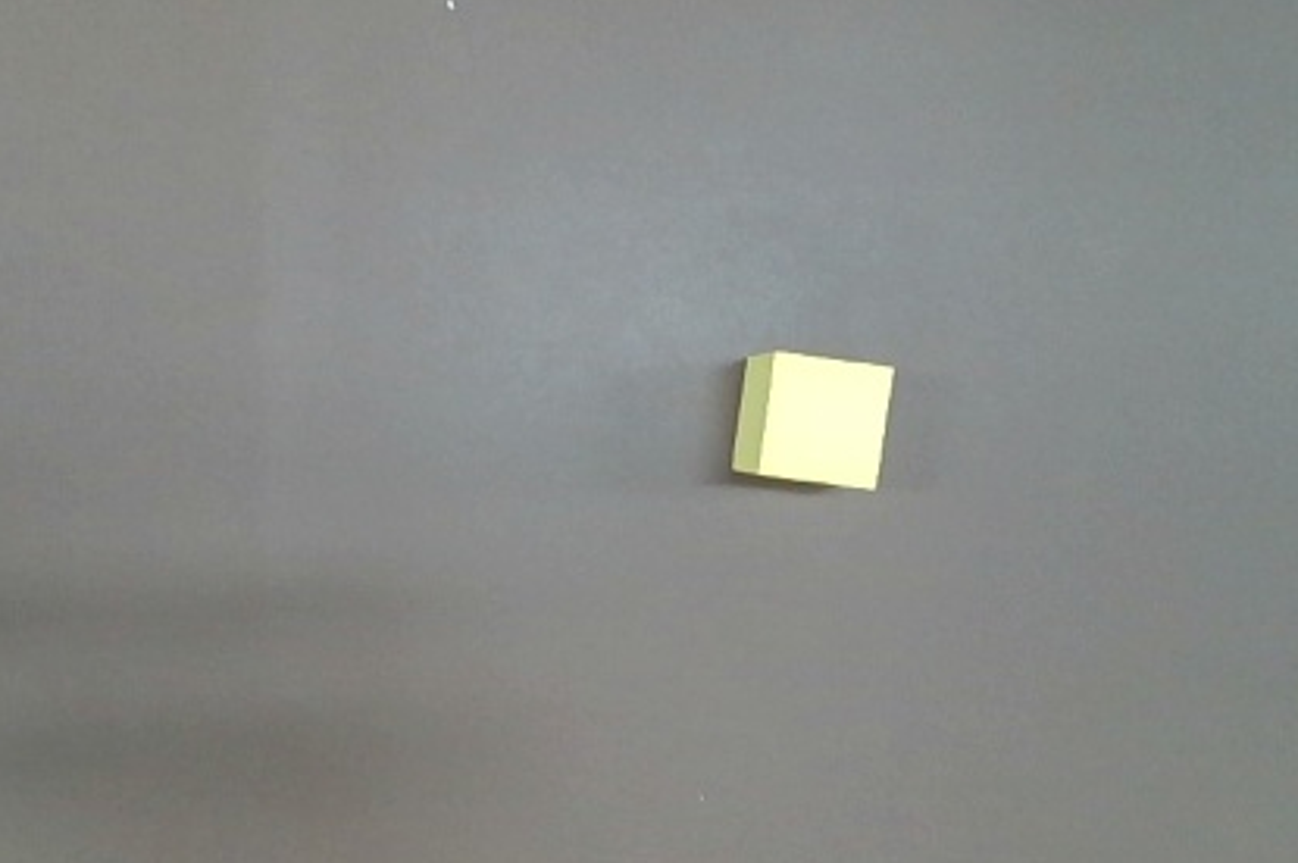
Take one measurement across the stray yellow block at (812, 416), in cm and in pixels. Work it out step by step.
Real size ~ 6.0 cm
Edges: (804, 479), (820, 358)
Size in the image = sqrt((820 - 804)**2 + (479 - 358)**2) = 122 px
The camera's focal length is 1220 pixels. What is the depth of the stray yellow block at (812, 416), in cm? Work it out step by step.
Depth = focal length * real size / size in the image = 1220 * 6.0 / 122 = 60.0 cm
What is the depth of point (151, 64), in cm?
63.6
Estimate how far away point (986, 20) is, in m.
0.64
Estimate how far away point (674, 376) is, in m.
0.65
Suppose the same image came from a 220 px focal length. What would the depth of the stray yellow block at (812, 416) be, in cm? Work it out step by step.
Depth = focal length * real size / size in the image = 220 * 6.0 / 122 = 10.8 cm
